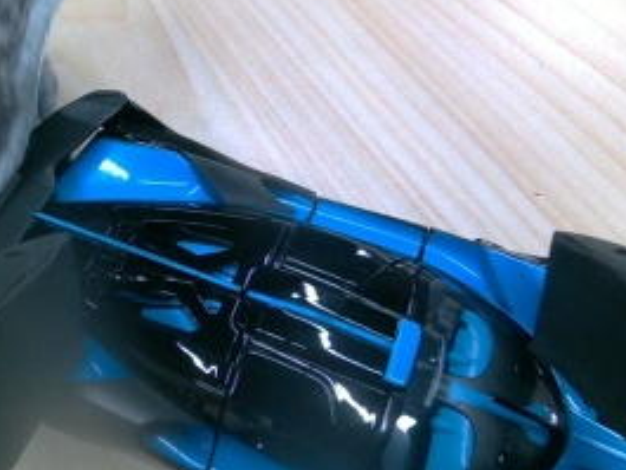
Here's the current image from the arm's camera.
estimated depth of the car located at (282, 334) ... 3.5in
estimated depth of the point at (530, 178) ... 5.8in
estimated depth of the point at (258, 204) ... 4.1in
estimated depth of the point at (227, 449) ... 3.4in
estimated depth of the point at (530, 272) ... 4.1in
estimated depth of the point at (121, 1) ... 6.8in
